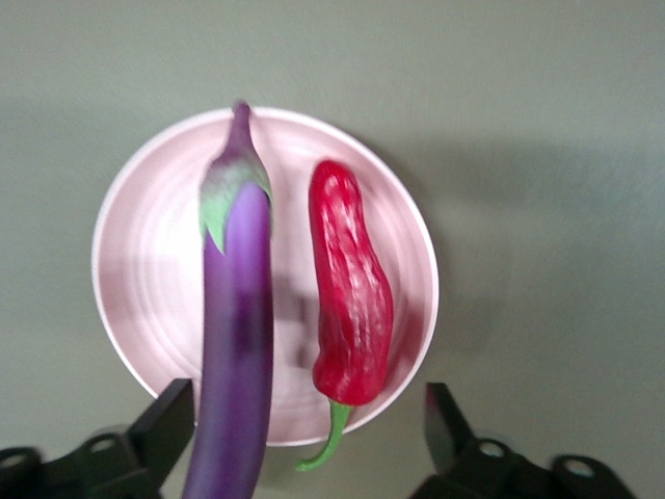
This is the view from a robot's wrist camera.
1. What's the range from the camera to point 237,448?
21.2 centimeters.
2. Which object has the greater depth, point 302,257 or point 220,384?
Point 302,257.
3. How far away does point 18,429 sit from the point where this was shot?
30.1 centimeters.
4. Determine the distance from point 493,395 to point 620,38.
20.8 centimeters.
